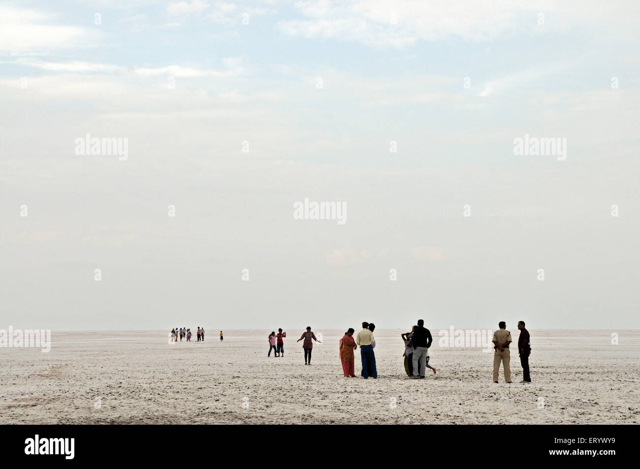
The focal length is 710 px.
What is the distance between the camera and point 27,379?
2528 cm

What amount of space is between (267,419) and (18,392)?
9317 mm

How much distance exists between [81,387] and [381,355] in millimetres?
23513

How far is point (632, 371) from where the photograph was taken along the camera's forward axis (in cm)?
2855

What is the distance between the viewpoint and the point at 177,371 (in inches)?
1125

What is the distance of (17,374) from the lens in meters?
27.8

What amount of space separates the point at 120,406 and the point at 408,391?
7.85 metres

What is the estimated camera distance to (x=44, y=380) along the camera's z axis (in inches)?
982

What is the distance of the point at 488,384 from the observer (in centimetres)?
2212

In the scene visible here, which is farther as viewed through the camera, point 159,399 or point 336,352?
point 336,352

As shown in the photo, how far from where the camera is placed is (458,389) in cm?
2081

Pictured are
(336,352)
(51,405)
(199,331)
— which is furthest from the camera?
(199,331)

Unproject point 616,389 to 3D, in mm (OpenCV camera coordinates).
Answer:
(8802, 4595, 21141)

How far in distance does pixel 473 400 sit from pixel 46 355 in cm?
3467

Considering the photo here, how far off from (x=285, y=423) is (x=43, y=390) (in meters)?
9.78

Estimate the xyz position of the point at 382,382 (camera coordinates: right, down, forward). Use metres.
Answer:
(2.02, 4.74, 22.84)

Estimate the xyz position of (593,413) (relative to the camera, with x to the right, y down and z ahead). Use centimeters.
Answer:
(616, 404, 1603)

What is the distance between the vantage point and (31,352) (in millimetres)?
48594

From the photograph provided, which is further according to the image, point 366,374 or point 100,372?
point 100,372

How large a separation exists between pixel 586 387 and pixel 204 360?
20250mm

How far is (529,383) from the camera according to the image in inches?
872
